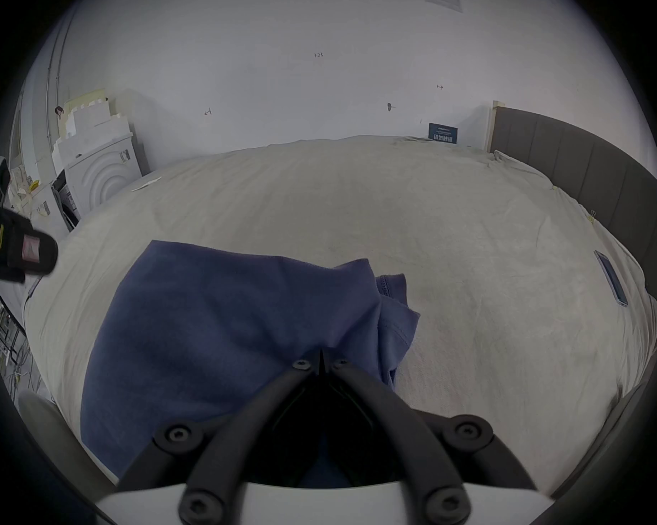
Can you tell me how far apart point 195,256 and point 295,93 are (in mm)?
1041

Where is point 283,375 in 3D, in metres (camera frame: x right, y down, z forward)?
(-0.019, 0.047, 0.076)

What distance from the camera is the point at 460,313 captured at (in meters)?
0.15

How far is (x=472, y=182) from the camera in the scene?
371 millimetres

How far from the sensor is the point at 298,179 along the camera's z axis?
369mm

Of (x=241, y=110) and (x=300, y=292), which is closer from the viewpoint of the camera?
(x=300, y=292)

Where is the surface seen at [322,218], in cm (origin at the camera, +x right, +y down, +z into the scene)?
(-0.8, -5.7, 25.8)

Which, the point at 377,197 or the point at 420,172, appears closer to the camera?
the point at 377,197

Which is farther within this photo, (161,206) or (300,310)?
(161,206)

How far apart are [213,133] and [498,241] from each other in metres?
1.32

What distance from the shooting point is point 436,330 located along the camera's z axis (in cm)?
13.8

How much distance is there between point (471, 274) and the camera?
0.18 metres

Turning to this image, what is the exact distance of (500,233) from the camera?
0.747ft

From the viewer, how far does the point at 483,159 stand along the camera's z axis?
0.56 meters

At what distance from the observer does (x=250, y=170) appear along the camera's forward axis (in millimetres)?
462

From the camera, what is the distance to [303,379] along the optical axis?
7.4cm

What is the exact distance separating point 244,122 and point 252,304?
1.14 meters

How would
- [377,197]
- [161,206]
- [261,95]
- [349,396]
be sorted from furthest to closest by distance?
[261,95], [161,206], [377,197], [349,396]

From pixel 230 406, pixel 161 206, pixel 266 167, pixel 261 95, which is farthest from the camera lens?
pixel 261 95

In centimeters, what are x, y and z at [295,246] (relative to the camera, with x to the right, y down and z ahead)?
(-3.6, -1.7, 21.7)

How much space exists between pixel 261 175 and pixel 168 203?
8.96 inches

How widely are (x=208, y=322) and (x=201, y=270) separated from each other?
0.04 meters

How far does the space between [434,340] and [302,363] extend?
10.3 centimetres
